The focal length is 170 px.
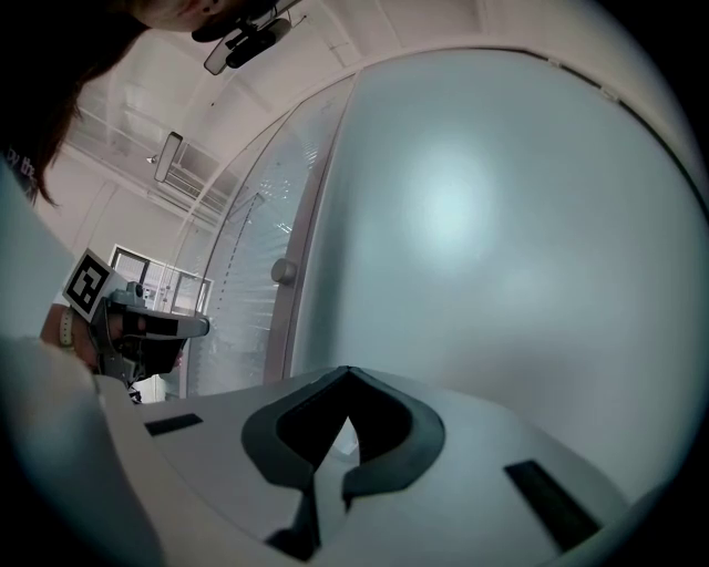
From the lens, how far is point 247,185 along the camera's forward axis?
1.604 ft

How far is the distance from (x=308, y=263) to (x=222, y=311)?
286 mm

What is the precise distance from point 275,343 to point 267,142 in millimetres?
898

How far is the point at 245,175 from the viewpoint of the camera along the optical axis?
1.744ft

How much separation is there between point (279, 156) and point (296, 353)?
58.9 cm

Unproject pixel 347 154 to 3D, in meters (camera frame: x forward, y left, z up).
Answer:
(0.288, 0.009, 0.268)

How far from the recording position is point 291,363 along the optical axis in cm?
17.4

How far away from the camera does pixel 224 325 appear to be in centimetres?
30.9

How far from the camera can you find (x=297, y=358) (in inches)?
7.24

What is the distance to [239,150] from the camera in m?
1.095

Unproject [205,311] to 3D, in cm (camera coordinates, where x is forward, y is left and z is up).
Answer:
(37.0, 40.1, -7.1)

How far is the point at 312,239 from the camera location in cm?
21.4

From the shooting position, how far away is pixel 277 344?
7.28 inches

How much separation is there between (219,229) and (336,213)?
0.473 m
